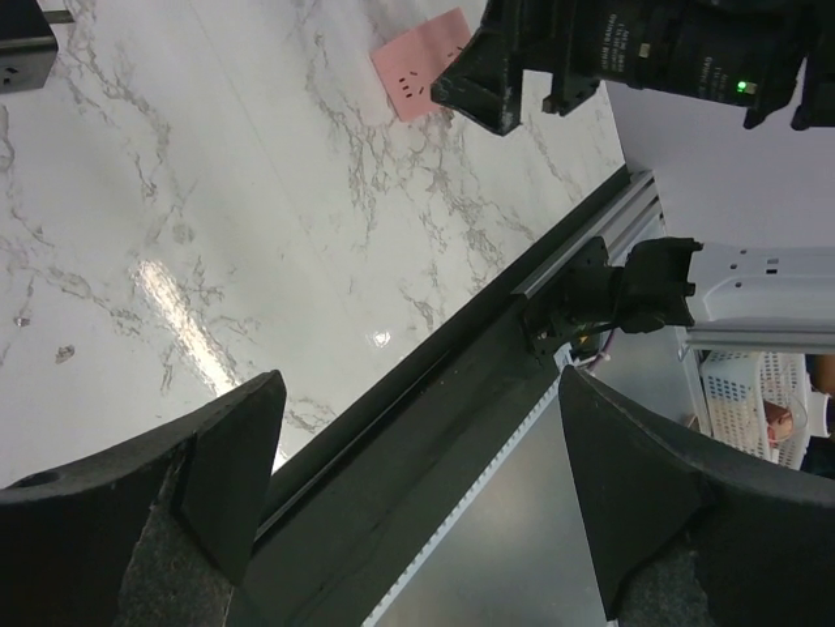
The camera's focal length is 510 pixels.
Suppose a depth sensor read the black plug at (28, 39) as exactly as far away as the small pink adapter at (412, 59), and the reading for the small pink adapter at (412, 59) was accurate. Was the reading for the black plug at (28, 39) too low or too high? -> too high
In a left-right flipped copy of this picture, which side would the black plug at (28, 39) be on relative to the small pink adapter at (412, 59), left or right? -> right
After turning the image a quarter turn counterclockwise, would the small pink adapter at (412, 59) sit above or below the black plug at (28, 39)? -> above
